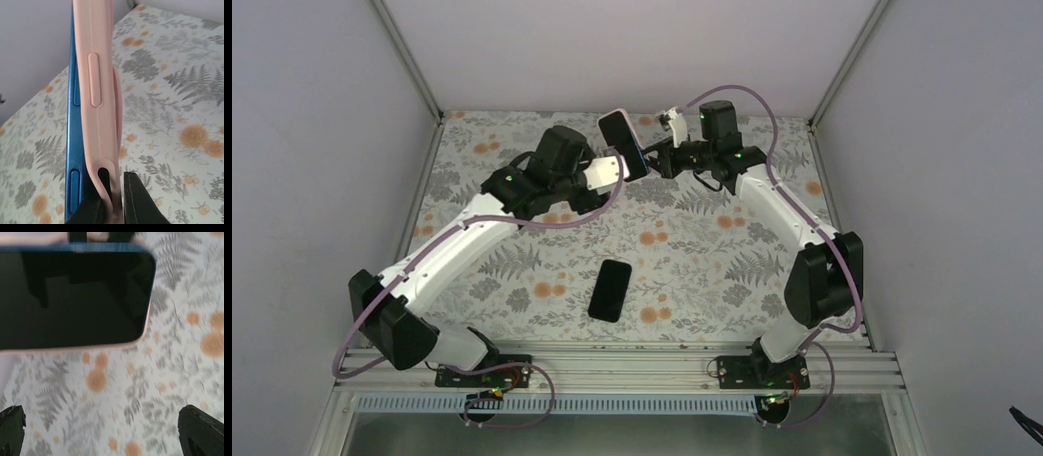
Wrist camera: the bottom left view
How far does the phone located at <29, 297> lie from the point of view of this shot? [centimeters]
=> About 11.8 centimeters.
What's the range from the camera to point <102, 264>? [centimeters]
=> About 11.6 centimeters.
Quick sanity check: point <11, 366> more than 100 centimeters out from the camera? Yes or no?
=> no
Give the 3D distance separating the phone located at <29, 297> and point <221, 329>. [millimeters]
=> 303 millimeters or so.
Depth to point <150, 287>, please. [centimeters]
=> 13.1 centimeters or so.
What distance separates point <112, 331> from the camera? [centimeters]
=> It's roughly 14.4 centimeters from the lens.
